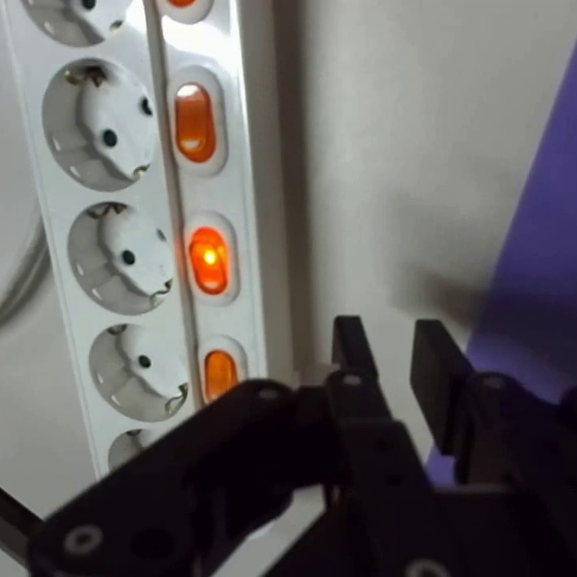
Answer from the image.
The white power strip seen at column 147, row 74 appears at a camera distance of 17 centimeters.
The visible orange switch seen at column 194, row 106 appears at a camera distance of 17 centimeters.
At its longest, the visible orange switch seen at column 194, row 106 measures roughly 2 centimeters.
